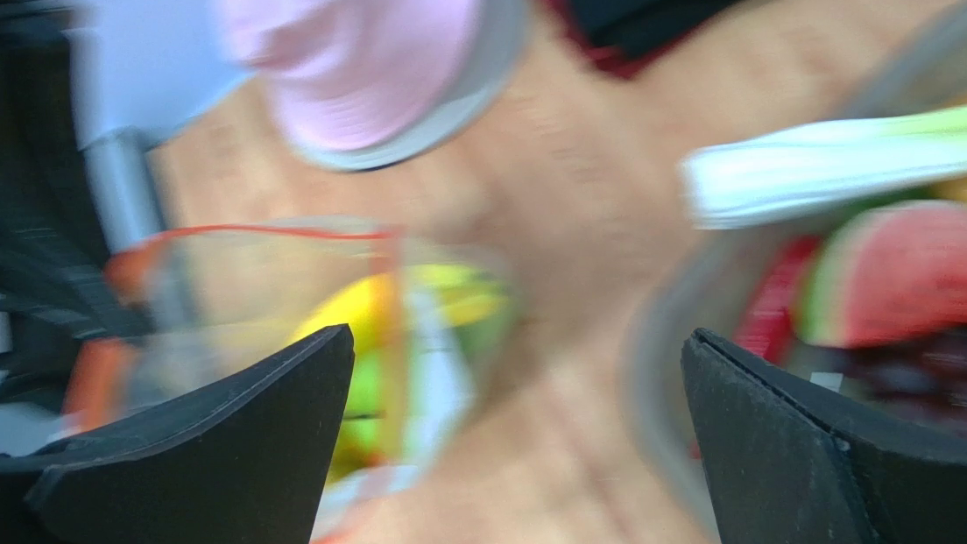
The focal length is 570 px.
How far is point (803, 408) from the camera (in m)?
0.09
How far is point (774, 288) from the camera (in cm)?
36.5
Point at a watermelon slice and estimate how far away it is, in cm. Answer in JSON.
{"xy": [928, 265], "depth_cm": 27.2}
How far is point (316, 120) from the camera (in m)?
0.51
